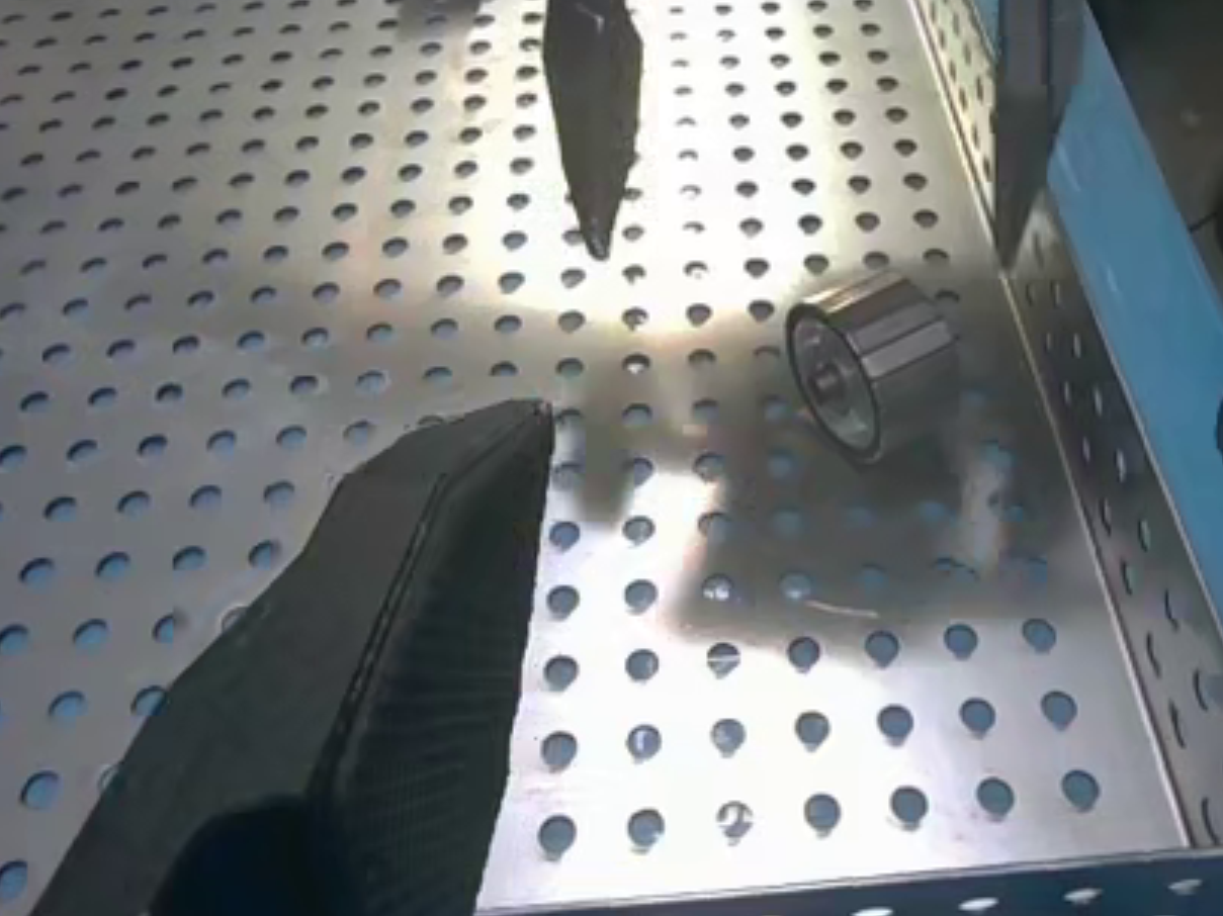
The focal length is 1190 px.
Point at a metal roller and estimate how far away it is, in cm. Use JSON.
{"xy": [872, 350], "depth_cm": 23.3}
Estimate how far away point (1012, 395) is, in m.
0.26
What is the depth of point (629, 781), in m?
0.20
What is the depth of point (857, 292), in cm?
24.3
